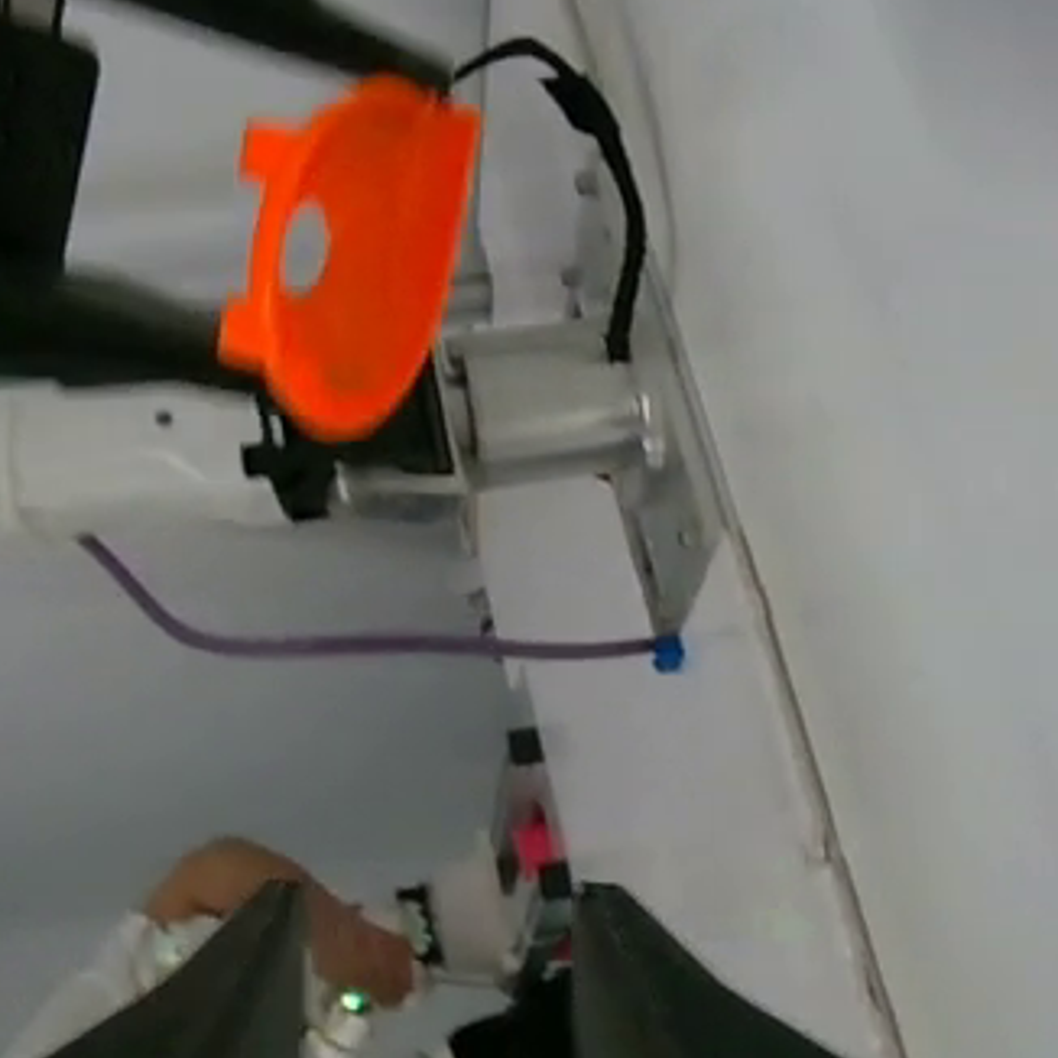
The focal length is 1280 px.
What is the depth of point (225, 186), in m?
0.821
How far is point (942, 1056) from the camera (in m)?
0.369
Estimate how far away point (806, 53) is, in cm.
35.0
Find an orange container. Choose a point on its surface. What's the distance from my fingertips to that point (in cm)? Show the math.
Where the fingertips would meet: at (441, 903), depth ≈ 14.9 cm
Orange container: at (387, 163), depth ≈ 17.2 cm
Ahead = object depth - fingertip depth = 17.2 - 14.9 = 2.3 cm
Right of the fingertips ≈ -0.8 cm
Down from the fingertips ≈ -9.6 cm
Straight-line distance = sqrt(ahead^2 + right^2 + down^2) = sqrt(2.3^2 + (-0.8)^2 + (-9.6)^2) = 9.9 cm
